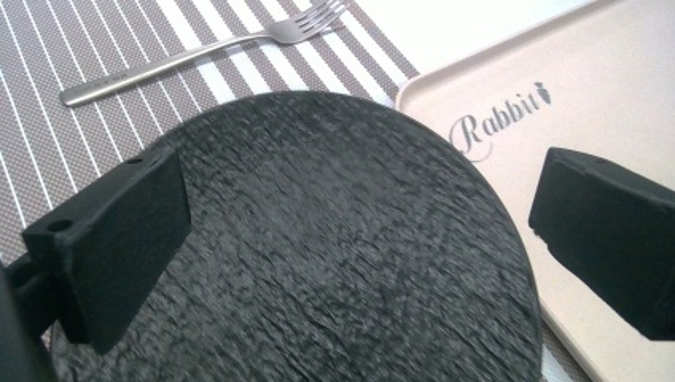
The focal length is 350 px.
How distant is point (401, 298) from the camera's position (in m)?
0.161

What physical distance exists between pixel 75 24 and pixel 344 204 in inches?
8.48

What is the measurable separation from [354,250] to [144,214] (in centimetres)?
11.2

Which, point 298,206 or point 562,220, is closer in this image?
point 562,220

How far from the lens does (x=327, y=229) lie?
0.171m

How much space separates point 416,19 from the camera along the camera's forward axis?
27.0 cm

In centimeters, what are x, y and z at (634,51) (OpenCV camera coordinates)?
(24.4, -11.5, 28.3)

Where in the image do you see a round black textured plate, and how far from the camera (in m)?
[335, 245], 0.168 m

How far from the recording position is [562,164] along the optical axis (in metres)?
0.079

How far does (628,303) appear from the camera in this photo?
0.223 feet

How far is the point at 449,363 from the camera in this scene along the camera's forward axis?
0.148 meters

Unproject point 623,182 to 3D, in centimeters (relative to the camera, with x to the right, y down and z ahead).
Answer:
(5.7, -0.2, 6.8)

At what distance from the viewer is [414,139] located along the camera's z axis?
19.4cm

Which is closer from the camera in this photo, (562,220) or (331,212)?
(562,220)

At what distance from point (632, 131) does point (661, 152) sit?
0.022 m

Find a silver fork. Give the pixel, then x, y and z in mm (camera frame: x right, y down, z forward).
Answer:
(198,53), at (-90, -90, 223)

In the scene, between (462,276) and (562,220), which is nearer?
(562,220)

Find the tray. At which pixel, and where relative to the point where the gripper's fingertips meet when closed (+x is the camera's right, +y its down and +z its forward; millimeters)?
[588, 88], offset (183, -72, 149)

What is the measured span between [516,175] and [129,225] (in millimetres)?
214

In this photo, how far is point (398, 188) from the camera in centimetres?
18.4
